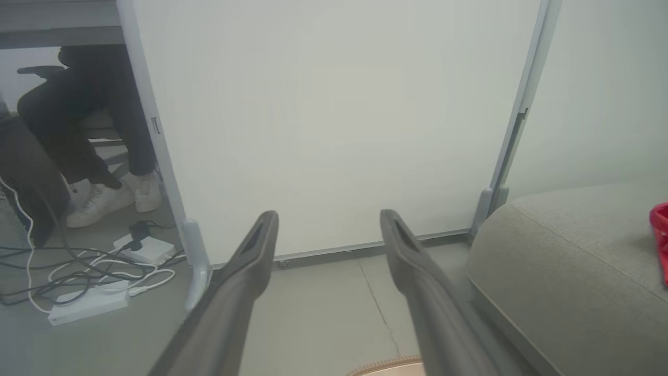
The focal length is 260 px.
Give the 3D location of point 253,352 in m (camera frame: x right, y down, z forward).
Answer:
(-0.196, 0.370, 0.608)

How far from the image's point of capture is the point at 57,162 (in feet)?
3.17

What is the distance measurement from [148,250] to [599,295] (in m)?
1.22

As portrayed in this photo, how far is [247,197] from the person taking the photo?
2.255 feet

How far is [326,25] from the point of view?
54.5 centimetres

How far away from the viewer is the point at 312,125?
639 mm

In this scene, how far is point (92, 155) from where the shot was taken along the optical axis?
104.8 centimetres

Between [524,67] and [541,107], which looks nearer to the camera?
[524,67]

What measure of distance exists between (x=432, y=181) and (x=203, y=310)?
0.83 meters

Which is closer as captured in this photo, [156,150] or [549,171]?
[156,150]

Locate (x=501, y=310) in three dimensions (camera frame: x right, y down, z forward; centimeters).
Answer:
(38.4, 25.5, 57.3)

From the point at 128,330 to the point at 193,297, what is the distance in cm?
20.3

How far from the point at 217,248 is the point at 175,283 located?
21.3cm

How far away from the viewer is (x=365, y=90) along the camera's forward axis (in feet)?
2.07

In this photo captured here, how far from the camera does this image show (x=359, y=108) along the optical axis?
64.9 cm

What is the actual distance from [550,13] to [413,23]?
0.41 m

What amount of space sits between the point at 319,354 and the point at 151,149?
3.720 feet

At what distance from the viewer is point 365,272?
853 millimetres

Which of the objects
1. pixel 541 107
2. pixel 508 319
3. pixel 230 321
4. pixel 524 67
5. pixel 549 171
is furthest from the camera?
pixel 549 171

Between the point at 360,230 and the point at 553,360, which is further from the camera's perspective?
the point at 360,230

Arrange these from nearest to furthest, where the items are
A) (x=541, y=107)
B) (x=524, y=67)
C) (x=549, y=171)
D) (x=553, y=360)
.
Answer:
(x=553, y=360), (x=524, y=67), (x=541, y=107), (x=549, y=171)

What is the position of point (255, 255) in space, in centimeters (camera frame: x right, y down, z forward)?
(-2.7, 1.9, 8.6)

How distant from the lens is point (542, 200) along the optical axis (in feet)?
1.87
